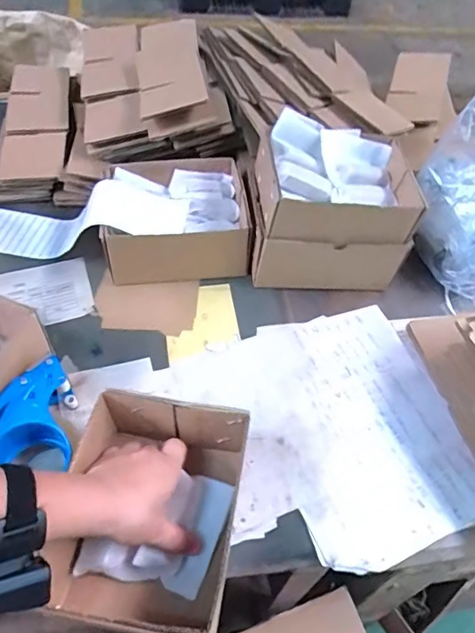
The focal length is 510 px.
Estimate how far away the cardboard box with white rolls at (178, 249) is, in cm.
71.0
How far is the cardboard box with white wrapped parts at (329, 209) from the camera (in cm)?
68.3
